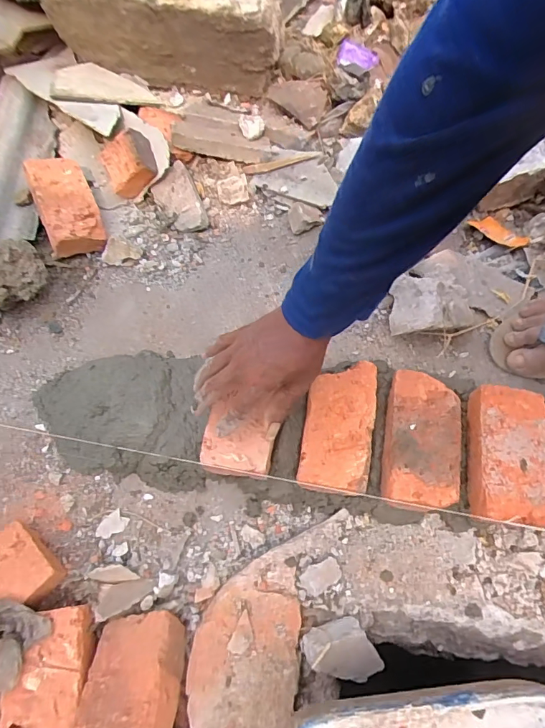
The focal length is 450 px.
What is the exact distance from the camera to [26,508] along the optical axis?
55.1 centimetres

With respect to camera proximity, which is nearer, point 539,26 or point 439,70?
point 539,26

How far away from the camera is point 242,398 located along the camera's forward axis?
0.45 meters

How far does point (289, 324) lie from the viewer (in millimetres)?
434

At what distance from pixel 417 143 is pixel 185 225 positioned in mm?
525

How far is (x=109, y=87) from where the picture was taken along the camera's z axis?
2.736 feet

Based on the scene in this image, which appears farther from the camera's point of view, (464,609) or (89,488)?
(89,488)

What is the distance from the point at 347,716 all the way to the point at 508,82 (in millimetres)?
434

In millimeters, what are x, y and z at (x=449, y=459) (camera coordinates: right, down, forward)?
(197, 107, 499)

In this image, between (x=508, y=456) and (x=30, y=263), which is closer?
(x=508, y=456)

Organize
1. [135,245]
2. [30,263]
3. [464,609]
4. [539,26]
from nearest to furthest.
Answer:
[539,26] → [464,609] → [30,263] → [135,245]

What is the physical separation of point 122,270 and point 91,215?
9.9 cm

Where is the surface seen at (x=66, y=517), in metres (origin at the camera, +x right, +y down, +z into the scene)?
(-0.252, 0.187, 0.545)

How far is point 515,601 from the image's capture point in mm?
497

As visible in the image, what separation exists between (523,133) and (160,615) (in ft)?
1.67

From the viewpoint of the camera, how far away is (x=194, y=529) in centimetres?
53.8

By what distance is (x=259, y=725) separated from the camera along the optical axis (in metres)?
0.42

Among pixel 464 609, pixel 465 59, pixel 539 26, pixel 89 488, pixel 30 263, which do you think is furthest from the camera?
pixel 30 263

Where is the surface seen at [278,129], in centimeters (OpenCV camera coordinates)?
(1.1, -43.7, 83.4)

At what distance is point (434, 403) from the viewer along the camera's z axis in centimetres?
53.0

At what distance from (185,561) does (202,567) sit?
0.87 inches

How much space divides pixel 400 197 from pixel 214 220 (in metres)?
0.51

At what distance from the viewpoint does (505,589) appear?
0.50 meters
